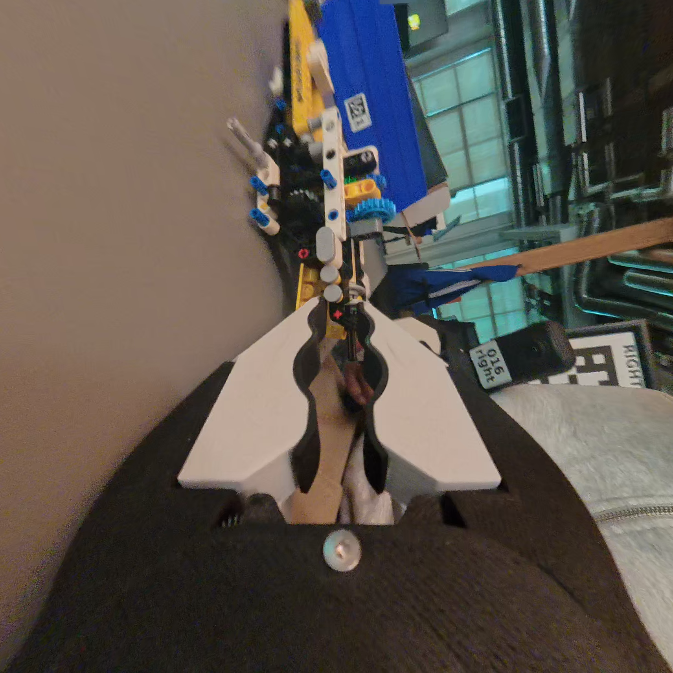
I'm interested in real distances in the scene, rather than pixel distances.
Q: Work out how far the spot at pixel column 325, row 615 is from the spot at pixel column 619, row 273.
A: 170.6 inches
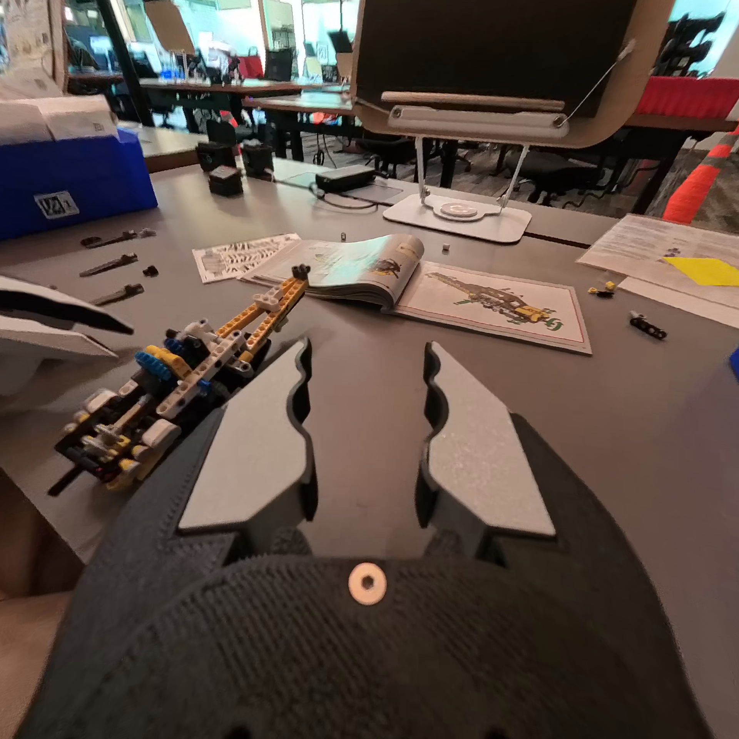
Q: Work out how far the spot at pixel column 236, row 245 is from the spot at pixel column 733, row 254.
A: 28.0 inches
